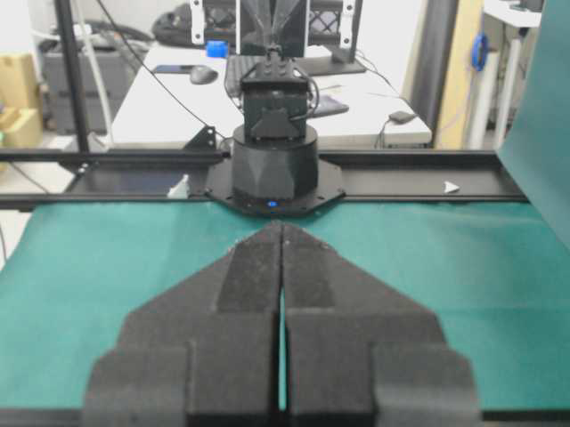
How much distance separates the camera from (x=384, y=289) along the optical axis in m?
0.11

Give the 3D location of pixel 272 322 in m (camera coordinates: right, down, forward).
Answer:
(-0.002, 0.018, 0.102)

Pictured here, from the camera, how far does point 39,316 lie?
589mm

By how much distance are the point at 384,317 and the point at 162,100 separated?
1199 millimetres

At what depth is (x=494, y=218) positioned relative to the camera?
0.78 m

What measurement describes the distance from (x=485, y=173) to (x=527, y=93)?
0.14 m

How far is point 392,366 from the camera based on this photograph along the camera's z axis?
3.18 inches

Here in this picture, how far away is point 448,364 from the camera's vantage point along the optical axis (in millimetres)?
81

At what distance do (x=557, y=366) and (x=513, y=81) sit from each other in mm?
1971

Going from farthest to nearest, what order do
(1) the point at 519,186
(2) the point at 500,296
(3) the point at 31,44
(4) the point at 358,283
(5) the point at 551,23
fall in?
1. (3) the point at 31,44
2. (1) the point at 519,186
3. (5) the point at 551,23
4. (2) the point at 500,296
5. (4) the point at 358,283

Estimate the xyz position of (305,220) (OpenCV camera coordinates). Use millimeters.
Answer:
(33, -3, 766)

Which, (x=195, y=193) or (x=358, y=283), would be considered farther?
(x=195, y=193)

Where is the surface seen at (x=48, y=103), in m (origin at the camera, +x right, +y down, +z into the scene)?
(-1.379, -0.703, 3.427)

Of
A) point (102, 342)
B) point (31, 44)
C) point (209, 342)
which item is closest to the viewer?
point (209, 342)

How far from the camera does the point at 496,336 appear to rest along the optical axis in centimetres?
57.6

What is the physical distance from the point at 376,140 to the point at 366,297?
1.04 meters

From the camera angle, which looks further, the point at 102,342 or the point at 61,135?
the point at 61,135

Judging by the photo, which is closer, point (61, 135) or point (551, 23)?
point (551, 23)

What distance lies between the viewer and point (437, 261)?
0.69 metres

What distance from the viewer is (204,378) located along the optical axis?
0.260 feet

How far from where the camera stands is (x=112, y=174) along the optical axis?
0.88m

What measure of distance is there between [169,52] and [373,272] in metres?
1.14

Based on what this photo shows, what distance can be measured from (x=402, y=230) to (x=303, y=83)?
0.757 feet
